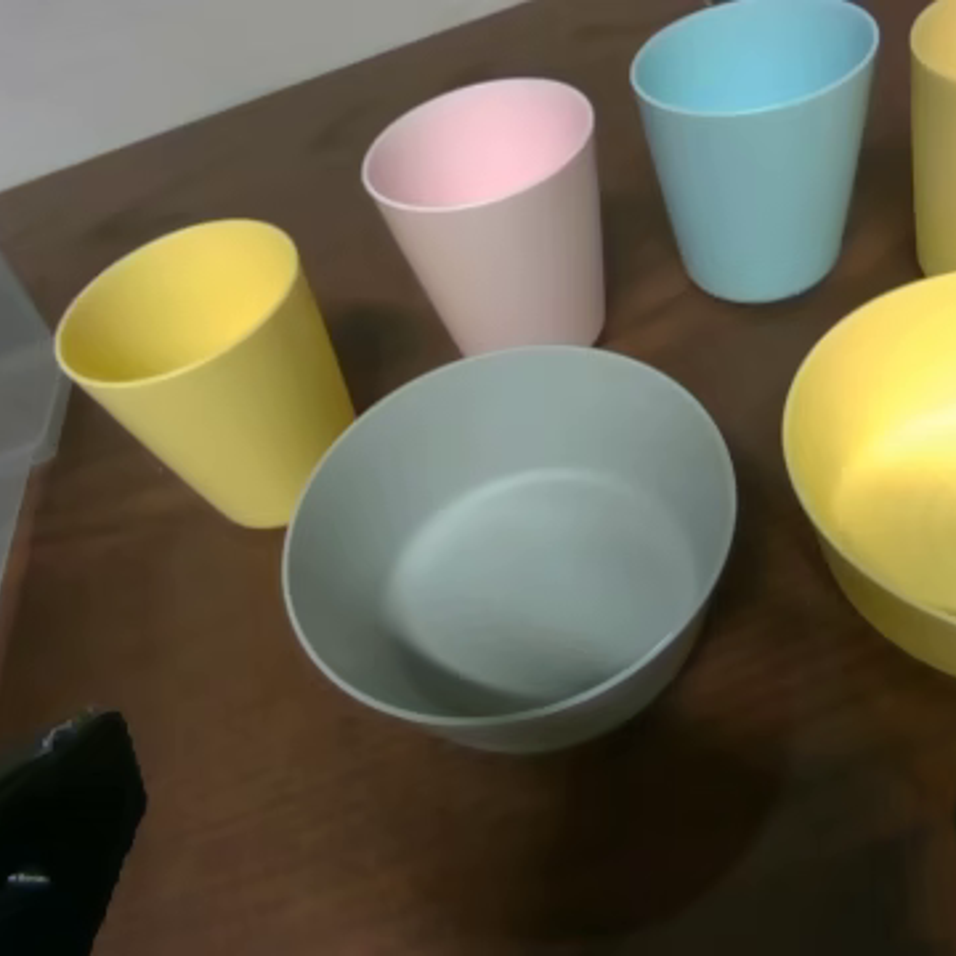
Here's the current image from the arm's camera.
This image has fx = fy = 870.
- gripper left of the blue cup at 752,70?
= yes
- Where is the grey bowl at 511,535 relative to the blue cup at 752,70 in the image, left or right?
= left
- With respect to the grey bowl at 511,535, does the blue cup at 752,70 appear down or up in the frame?
= up
